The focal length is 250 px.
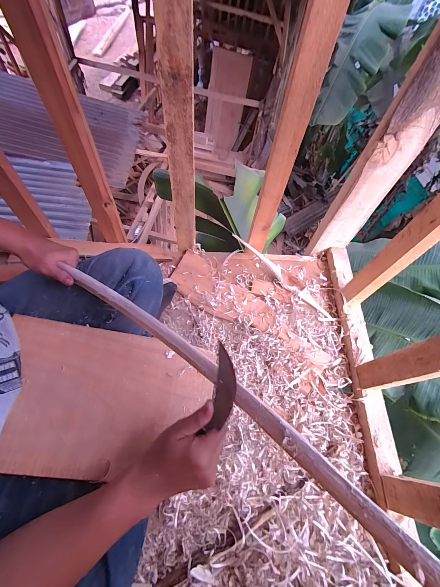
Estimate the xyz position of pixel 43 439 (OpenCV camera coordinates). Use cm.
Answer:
(-24.0, 19.9, 33.9)

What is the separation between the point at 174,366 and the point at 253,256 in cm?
43.9

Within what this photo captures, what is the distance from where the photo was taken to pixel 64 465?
1.088 ft

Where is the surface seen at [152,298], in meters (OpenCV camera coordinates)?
(-0.127, 0.009, 0.463)

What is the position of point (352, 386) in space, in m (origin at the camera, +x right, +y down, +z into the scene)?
(0.296, 0.207, 0.553)

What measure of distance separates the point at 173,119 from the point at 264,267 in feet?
1.407

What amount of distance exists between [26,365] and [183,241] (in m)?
0.465

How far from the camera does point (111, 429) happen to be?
35.5 cm

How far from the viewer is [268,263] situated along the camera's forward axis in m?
0.687

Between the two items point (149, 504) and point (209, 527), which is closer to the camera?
point (149, 504)

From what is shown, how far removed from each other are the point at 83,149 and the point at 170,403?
0.518m

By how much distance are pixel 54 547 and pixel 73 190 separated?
2.285 meters

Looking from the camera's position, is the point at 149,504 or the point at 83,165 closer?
the point at 149,504

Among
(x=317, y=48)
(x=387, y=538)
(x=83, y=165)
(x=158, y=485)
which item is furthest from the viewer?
(x=83, y=165)

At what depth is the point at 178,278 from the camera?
68.4cm

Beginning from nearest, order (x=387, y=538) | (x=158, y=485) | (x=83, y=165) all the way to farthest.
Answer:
(x=387, y=538), (x=158, y=485), (x=83, y=165)

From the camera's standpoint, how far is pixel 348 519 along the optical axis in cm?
45.2

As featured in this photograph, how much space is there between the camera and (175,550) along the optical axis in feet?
1.387

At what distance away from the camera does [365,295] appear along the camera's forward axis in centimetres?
58.4

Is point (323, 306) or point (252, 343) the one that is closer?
point (252, 343)

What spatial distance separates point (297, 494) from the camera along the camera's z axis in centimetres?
46.2

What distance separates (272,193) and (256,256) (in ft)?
0.678

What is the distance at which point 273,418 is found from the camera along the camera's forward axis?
24.0 cm
